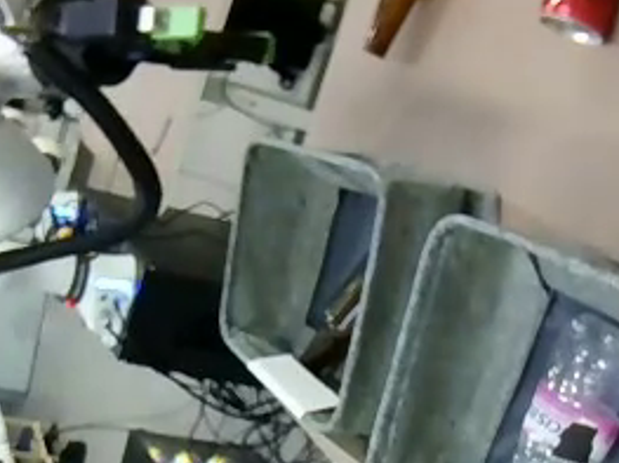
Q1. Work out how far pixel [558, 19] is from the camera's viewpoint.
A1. I'd estimate 0.628 meters.

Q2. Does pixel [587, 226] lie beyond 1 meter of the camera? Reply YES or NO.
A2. NO

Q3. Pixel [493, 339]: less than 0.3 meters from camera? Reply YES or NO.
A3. NO

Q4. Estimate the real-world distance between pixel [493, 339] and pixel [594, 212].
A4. Just about 0.121 meters.

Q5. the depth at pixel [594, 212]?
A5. I'd say 0.611 meters.

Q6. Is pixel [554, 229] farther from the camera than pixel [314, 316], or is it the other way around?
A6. Pixel [314, 316] is further.

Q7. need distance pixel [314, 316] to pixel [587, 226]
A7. I get 0.372 meters.

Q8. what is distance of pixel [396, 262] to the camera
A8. 0.660 meters from the camera.

